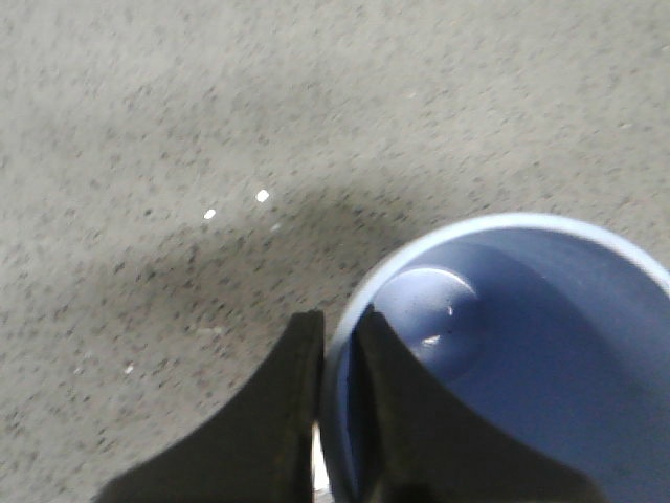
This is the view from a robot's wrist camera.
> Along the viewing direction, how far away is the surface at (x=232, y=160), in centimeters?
23.3 centimeters from the camera.
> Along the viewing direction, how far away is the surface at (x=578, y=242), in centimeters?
12.7 centimeters from the camera.
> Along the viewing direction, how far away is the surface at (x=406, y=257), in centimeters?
11.8 centimeters from the camera.
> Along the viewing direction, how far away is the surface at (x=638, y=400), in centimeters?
13.1 centimeters from the camera.
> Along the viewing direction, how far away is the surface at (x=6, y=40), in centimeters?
22.6 centimeters from the camera.
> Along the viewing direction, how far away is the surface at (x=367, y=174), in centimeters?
24.2 centimeters from the camera.
